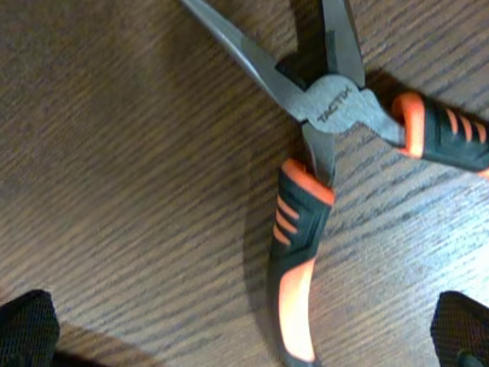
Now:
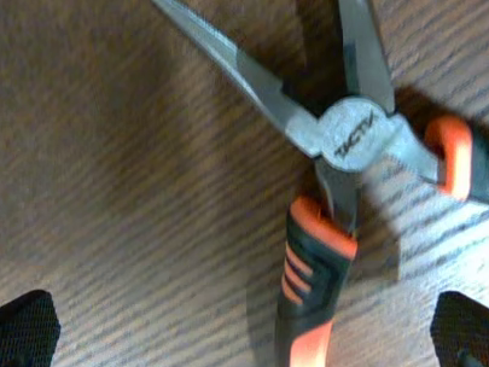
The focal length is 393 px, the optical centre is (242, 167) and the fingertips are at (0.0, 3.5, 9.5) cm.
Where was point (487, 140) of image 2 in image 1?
[436, 111]
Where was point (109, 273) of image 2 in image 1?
[126, 225]
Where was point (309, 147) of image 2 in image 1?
[297, 114]
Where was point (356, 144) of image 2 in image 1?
[335, 112]
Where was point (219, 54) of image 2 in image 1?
[227, 39]
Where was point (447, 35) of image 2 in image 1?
[408, 30]
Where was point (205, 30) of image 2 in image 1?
[217, 19]
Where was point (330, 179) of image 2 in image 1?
[313, 140]
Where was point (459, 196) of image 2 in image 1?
[414, 155]
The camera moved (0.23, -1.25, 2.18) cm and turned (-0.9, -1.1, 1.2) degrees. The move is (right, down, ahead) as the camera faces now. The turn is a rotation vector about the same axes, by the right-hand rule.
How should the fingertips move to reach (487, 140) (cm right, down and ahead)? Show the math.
In image 1: (436, 111)
Lens distortion: small
With the camera's turn undone = (436, 111) rotated by (0.9, 1.1, -1.2) degrees = (445, 100)
Shift in x = 445 - 487 = -42 px
Pixels from centre = 445 - 242 = 203 px
Depth = (focal length · move right - pixels from centre · move ahead) / shift = (393 · 0.23 - 203 · 2.18) / (-42) = (90.39 - 442.54) / (-42) = -352.15 / (-42) = 8.4 cm
Right of the camera = (x - centre x) · depth / focal length = (487 - 242) · 8.4 / 393 = 5.2 cm
Down from the camera = (y - centre y) · depth / focal length = (140 - 167) · 8.4 / 393 = -0.6 cm
From the fingertips = (right, down, depth) - fingertips = (5.2, -0.6, 8.4) - (0.0, 3.5, 9.5) = (5.2, -4.1, -1.1) cm
Would closing now pinch that exact spot? no
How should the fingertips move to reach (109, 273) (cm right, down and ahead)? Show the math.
In image 1: (126, 225)
Lens distortion: small
With the camera's turn undone = (126, 225) rotated by (0.9, 1.1, -1.2) degrees = (136, 221)
Shift in y = 221 - 273 = -52 px
Pixels from centre = 221 - 167 = 54 px
Depth = (focal length · move down - pixels from centre · move ahead) / shift = (393 · (-1.25) - 54 · 2.18) / (-52) = (-491.25 - 117.72) / (-52) = -608.97 / (-52) = 11.7 cm
Right of the camera = (x - centre x) · depth / focal length = (109 - 242) · 11.7 / 393 = -4.0 cm
Down from the camera = (y - centre y) · depth / focal length = (273 - 167) · 11.7 / 393 = 3.2 cm
From the fingertips = (right, down, depth) - fingertips = (-4.0, 3.2, 11.7) - (0.0, 3.5, 9.5) = (-4.0, -0.3, 2.2) cm
Would closing now pinch that exact spot? no
